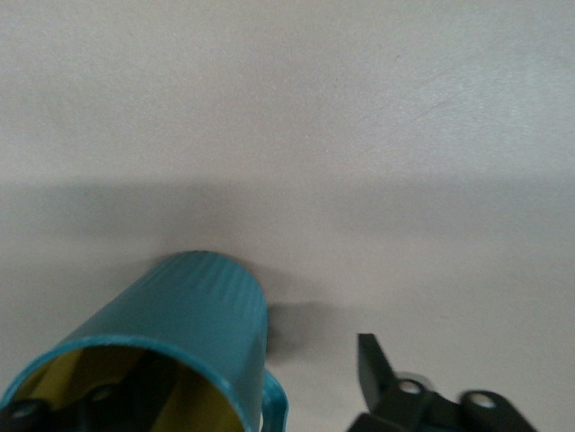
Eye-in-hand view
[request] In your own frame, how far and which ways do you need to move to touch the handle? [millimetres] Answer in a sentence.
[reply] The fingertips need to go 2 mm right, 47 mm down and 24 mm forward.
